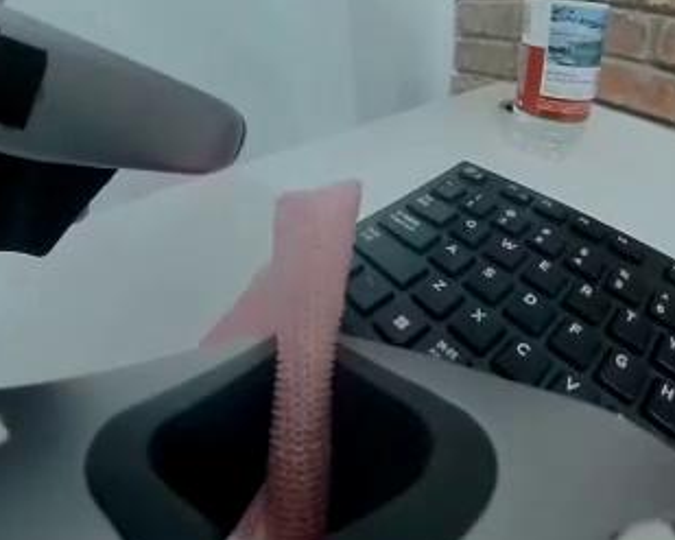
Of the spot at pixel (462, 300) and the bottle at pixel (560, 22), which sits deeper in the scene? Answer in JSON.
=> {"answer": "bottle at pixel (560, 22)"}
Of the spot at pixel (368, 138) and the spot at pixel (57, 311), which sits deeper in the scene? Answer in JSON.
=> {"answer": "spot at pixel (368, 138)"}
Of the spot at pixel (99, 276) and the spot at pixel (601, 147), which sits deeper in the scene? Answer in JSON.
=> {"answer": "spot at pixel (601, 147)"}
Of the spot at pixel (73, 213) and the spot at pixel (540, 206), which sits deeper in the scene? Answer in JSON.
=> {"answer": "spot at pixel (540, 206)"}
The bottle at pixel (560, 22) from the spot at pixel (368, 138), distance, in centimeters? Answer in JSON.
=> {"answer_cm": 18.5}
